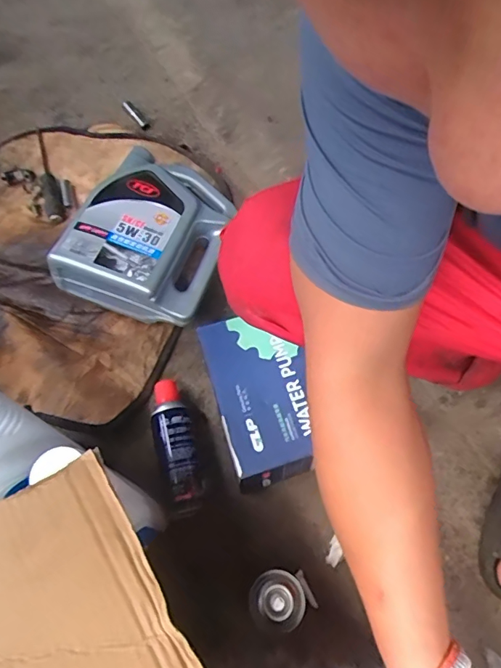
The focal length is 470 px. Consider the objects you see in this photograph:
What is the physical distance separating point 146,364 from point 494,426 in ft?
1.728

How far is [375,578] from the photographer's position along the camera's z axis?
32.9 centimetres

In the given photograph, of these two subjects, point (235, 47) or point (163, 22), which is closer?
point (235, 47)

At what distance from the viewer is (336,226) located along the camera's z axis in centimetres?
29.3

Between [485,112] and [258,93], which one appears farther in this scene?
[258,93]

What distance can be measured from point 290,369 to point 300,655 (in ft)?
1.155

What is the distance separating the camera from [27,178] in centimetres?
86.2

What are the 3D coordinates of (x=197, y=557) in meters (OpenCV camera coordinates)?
(-0.071, 0.303, 0.630)

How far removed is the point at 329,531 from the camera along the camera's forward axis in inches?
25.25

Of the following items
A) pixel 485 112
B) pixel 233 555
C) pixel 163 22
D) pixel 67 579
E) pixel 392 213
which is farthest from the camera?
pixel 163 22

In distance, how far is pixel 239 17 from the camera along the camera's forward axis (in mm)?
1035

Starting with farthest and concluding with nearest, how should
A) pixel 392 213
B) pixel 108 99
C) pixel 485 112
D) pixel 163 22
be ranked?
1. pixel 163 22
2. pixel 108 99
3. pixel 392 213
4. pixel 485 112

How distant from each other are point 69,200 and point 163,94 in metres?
0.356

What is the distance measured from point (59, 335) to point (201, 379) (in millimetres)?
238

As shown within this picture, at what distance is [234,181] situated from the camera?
887mm

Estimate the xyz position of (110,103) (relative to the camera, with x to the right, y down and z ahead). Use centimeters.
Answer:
(-29.9, -49.3, 99.7)

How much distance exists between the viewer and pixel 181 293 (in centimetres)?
70.9

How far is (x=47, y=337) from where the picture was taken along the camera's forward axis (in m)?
0.738

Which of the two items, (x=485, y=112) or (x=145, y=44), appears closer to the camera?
(x=485, y=112)

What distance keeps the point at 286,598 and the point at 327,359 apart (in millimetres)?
283

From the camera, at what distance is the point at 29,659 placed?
0.326 metres

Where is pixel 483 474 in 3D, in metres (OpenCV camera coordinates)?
(0.330, 0.199, 0.661)

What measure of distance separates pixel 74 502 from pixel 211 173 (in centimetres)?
69.0
